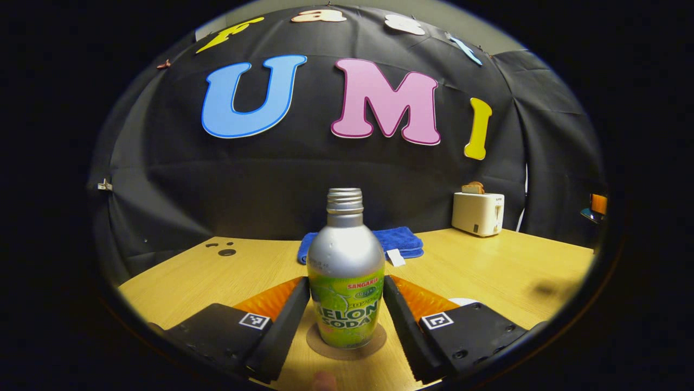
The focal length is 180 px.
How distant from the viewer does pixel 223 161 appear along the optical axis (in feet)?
1.302

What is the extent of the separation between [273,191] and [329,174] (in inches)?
6.38

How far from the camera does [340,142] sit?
443mm

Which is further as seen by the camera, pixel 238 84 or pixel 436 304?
pixel 238 84

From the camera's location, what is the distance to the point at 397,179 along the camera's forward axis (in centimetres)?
49.8

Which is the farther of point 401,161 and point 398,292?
point 401,161

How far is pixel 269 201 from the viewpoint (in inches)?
17.64

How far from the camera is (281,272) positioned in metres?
0.313

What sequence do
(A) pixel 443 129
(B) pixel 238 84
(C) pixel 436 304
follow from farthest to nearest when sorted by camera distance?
(A) pixel 443 129 → (B) pixel 238 84 → (C) pixel 436 304

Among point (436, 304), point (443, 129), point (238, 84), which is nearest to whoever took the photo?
point (436, 304)

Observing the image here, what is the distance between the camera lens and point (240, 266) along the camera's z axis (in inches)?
12.22

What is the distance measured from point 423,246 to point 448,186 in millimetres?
268

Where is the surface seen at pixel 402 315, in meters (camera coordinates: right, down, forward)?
(0.036, 0.085, 0.084)

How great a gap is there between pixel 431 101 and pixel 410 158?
0.861 feet

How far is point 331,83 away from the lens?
39.8cm

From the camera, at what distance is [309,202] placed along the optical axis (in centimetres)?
46.8

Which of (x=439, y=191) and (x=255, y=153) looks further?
(x=439, y=191)

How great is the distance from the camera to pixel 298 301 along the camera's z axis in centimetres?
10.6

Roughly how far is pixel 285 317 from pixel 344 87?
1.831ft

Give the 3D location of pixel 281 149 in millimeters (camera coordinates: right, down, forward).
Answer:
(-172, -149, 421)

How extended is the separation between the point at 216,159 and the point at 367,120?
1.506ft

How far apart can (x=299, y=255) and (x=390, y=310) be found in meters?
0.301

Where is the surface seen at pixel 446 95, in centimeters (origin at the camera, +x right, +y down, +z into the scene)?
(37.9, -44.6, 46.1)
